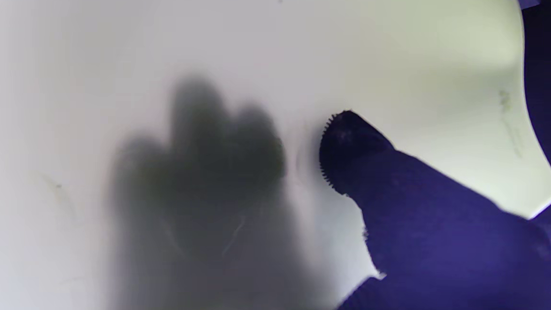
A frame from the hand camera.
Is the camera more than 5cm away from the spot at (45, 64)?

Yes.

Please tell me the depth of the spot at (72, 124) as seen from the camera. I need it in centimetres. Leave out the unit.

7.7

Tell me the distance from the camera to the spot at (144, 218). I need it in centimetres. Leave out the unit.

8.3

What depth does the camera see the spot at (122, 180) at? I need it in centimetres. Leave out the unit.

8.1

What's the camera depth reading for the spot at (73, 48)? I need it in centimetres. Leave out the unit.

7.7

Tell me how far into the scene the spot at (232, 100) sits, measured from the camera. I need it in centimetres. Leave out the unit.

9.6

